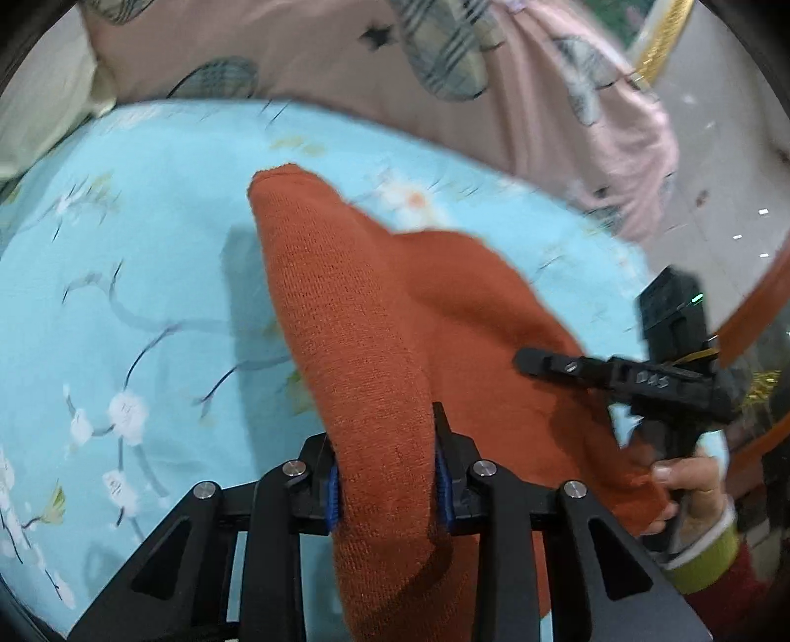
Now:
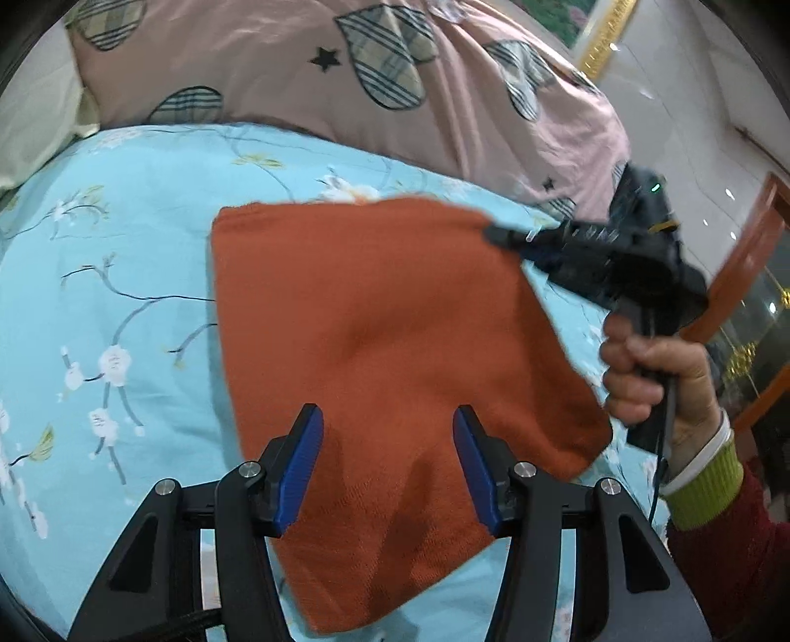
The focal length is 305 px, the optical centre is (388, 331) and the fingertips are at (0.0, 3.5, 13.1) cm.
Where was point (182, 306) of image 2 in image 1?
[204, 342]
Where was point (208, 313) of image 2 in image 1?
[236, 350]
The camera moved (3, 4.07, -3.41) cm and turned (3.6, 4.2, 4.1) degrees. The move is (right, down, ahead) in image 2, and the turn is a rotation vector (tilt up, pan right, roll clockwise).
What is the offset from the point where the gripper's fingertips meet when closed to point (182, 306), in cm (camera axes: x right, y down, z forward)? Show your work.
Same point in image 1: (204, 342)
Lens distortion: too large to triangulate
Depth ≈ 18.3 cm
Right of the camera ≈ -14.8 cm
Down from the camera ≈ -1.8 cm
Offset = (right, down, depth) - fingertips = (-14.8, -1.8, 18.3) - (0.0, 3.5, 13.1) = (-14.8, -5.3, 5.2) cm
Between the fingers? no
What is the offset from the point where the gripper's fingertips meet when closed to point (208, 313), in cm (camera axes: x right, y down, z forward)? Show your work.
Same point in image 1: (236, 350)
Lens distortion: too large to triangulate
Depth ≈ 19.1 cm
Right of the camera ≈ -12.9 cm
Down from the camera ≈ -1.3 cm
Offset = (right, down, depth) - fingertips = (-12.9, -1.3, 19.1) - (0.0, 3.5, 13.1) = (-12.9, -4.8, 6.0) cm
Between the fingers? no
